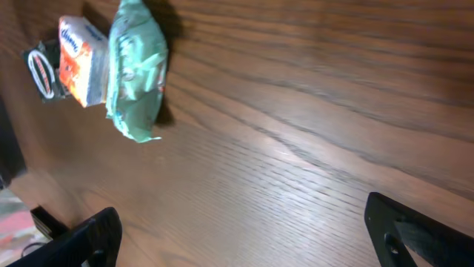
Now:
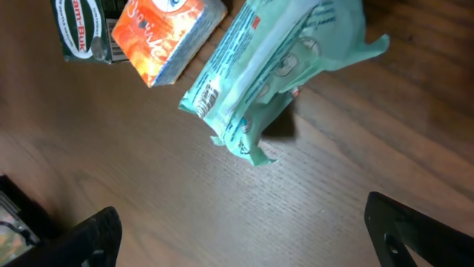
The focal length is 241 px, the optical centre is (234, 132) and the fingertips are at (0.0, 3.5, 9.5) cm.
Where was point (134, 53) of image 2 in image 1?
[70, 87]
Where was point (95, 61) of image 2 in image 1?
[57, 98]
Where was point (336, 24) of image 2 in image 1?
[133, 44]
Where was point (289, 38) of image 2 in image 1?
[116, 58]
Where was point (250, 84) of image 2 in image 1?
[113, 90]
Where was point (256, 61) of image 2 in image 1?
[111, 75]
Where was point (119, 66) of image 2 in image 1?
[71, 98]
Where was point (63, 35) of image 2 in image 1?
[38, 86]
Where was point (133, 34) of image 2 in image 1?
[66, 75]
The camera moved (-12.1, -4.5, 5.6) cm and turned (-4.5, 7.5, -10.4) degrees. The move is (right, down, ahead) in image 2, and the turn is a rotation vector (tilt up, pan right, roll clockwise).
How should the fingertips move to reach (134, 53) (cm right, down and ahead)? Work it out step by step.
Match in image 1: (70, 87)
Lens distortion: small
Corrected for the turn = (70, 87) rotated by (4.5, -7.5, 10.4) degrees = (29, 25)
Disparity in x = 29 - 134 = -105 px
Pixels from centre = 29 - 234 = -205 px
Depth = (focal length · move right - pixels from centre · move ahead) / disparity = (241 · (-12.1) - (-205) · 5.6) / (-105) = (-2916.1 - (-1148)) / (-105) = -1768.1 / (-105) = 16.8 cm
Right of the camera = (x - centre x) · depth / focal length = (134 - 234) · 16.8 / 241 = -7.0 cm
Down from the camera = (y - centre y) · depth / focal length = (53 - 132) · 16.8 / 241 = -5.5 cm
Offset = (right, down, depth) - fingertips = (-7.0, -5.5, 16.8) - (0.0, 3.5, 9.5) = (-7.0, -9.0, 7.3) cm
Would the fingertips close on that exact spot? no
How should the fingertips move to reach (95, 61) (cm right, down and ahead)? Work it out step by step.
Match in image 1: (57, 98)
Lens distortion: small
Corrected for the turn = (57, 98) rotated by (4.5, -7.5, 10.4) degrees = (11, 34)
Disparity in x = 11 - 95 = -84 px
Pixels from centre = 11 - 234 = -223 px
Depth = (focal length · move right - pixels from centre · move ahead) / disparity = (241 · (-12.1) - (-223) · 5.6) / (-84) = (-2916.1 - (-1248.8)) / (-84) = -1667.3 / (-84) = 19.8 cm
Right of the camera ≈ -11.6 cm
Down from the camera ≈ -5.9 cm
Offset = (right, down, depth) - fingertips = (-11.6, -5.9, 19.8) - (0.0, 3.5, 9.5) = (-11.6, -9.4, 10.3) cm
Would the fingertips close on that exact spot? no
